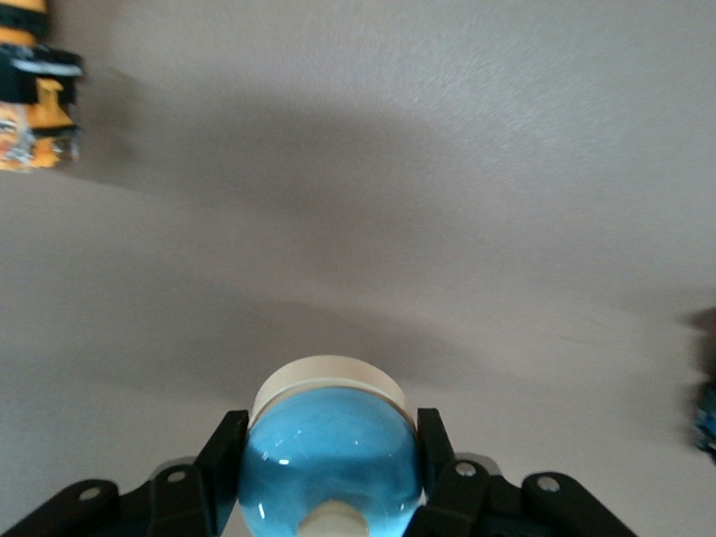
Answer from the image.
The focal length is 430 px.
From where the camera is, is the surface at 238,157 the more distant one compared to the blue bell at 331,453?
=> Yes.
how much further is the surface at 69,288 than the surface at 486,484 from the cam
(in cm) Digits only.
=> 8.6
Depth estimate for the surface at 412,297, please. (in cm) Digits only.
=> 19.0
